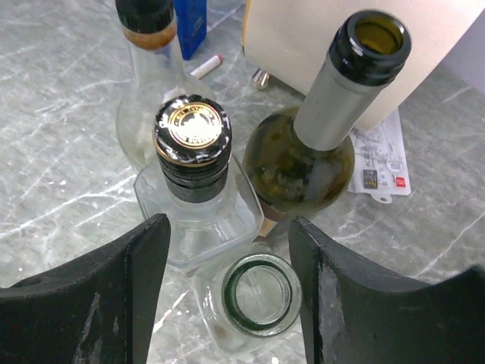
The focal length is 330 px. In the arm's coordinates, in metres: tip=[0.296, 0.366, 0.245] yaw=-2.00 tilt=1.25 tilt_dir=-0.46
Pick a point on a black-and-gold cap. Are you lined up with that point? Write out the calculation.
Black-and-gold cap: at (193, 138)
Going straight down, the gripper lands at: (224, 243)
Error right in the image ~ -0.015 m
Error up in the image ~ 0.018 m
Image right, in the arm's axes = (cos(yaw), sin(yaw)) = (cos(-2.00), sin(-2.00)) = (-0.416, -0.909)
Image up, in the arm's axes = (-sin(yaw), cos(yaw)) = (0.909, -0.416)
Move = error right * image right + error up * image up = -0.015 * (-0.416, -0.909) + 0.018 * (0.909, -0.416) = (0.023, 0.006) m
New position = tip + move = (0.296, 0.366) + (0.023, 0.006) = (0.319, 0.372) m
Distance to move = sqrt(0.023**2 + 0.006**2) = 0.024 m
Lined up (within 0.02 m)? 0.024 >= 0.02, so no
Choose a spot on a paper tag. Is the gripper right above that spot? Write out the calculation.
Paper tag: at (378, 165)
Going straight down, the gripper lands at: (224, 243)
Error right in the image ~ 0.204 m
Error up in the image ~ 0.142 m
Image right, in the arm's axes = (cos(yaw), sin(yaw)) = (cos(-2.00), sin(-2.00)) = (-0.416, -0.909)
Image up, in the arm's axes = (-sin(yaw), cos(yaw)) = (0.909, -0.416)
Move = error right * image right + error up * image up = 0.204 * (-0.416, -0.909) + 0.142 * (0.909, -0.416) = (0.044, -0.245) m
New position = tip + move = (0.296, 0.366) + (0.044, -0.245) = (0.340, 0.121) m
Distance to move = sqrt(0.044**2 + (-0.245)**2) = 0.249 m
Lined up (within 0.02 m)? 0.249 >= 0.02, so no
